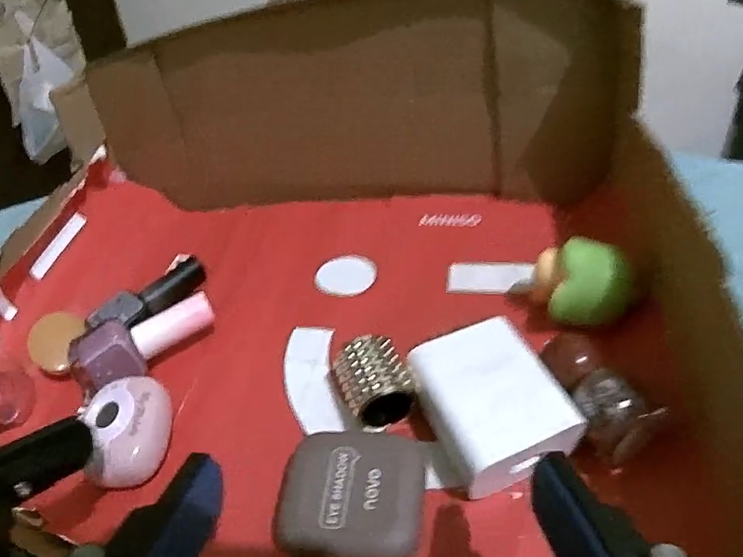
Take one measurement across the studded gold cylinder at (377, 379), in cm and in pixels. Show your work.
True span ≈ 2.9 cm
Opposite edges: (339, 398), (406, 365)
Span in pixels = √((406 - 339)² + (398 - 365)²) = 75 px
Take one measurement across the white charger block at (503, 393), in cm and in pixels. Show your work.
True span ≈ 4.7 cm
Opposite edges: (435, 432), (547, 369)
Span in pixels = √((547 - 435)² + (432 - 369)²) = 129 px
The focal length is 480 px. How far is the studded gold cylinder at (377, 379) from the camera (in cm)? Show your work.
Depth = focal length · true span / span in pixels = 480 · 2.9 / 75 = 18.6 cm
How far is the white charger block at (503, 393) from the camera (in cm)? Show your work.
Depth = focal length · true span / span in pixels = 480 · 4.7 / 129 = 17.5 cm
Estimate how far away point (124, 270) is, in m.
0.291
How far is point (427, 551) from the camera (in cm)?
15.2
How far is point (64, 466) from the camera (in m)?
0.128
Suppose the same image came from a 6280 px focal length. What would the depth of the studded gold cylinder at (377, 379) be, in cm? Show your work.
Depth = focal length · true span / span in pixels = 6280 · 2.9 / 75 = 242.8 cm
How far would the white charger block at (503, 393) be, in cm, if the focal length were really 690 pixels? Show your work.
Depth = focal length · true span / span in pixels = 690 · 4.7 / 129 = 25.1 cm
